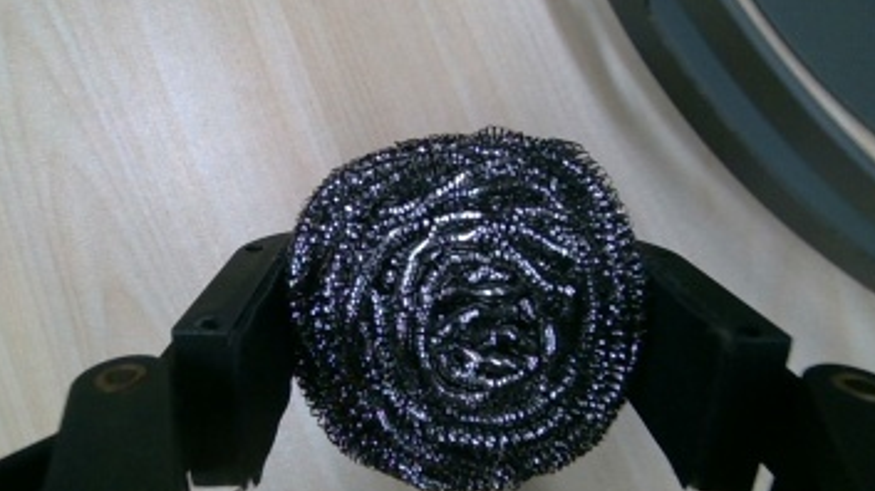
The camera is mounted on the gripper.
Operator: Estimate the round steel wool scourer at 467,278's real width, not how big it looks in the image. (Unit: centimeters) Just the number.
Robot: 4.4
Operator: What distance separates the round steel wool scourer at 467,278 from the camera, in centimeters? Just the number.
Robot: 6.4
